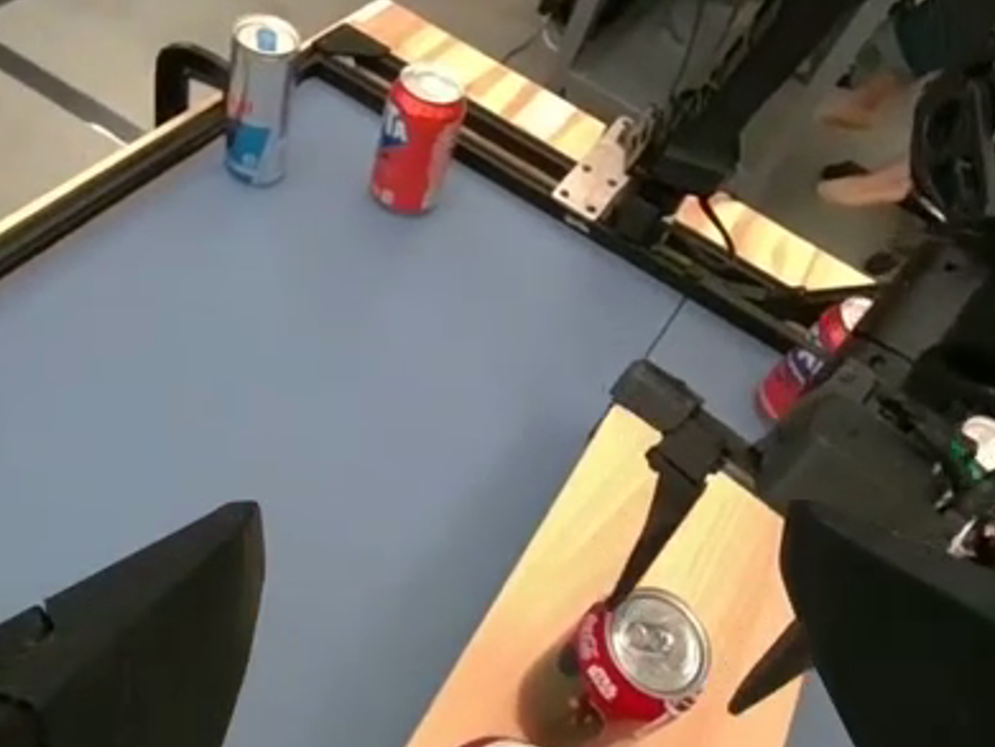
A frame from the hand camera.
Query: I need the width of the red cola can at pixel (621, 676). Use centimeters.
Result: 5.8
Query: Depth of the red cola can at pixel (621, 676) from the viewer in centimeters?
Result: 38.5
